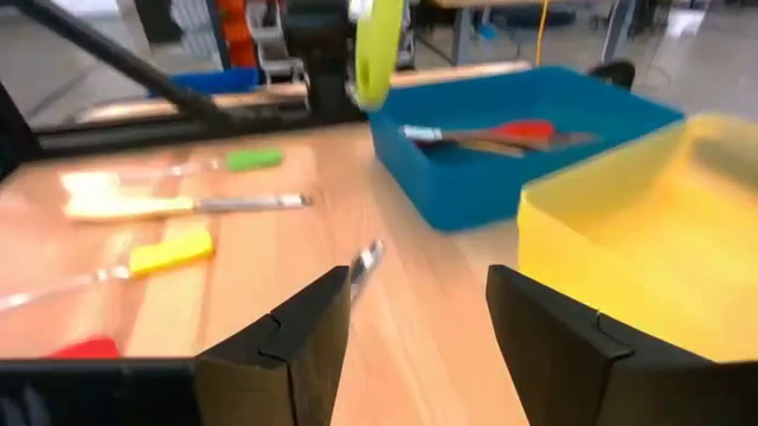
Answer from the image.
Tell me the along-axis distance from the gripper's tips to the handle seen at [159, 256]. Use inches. 6.7
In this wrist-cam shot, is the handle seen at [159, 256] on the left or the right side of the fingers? left
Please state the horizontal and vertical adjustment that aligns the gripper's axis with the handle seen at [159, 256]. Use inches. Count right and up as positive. (-7.2, -3.1)
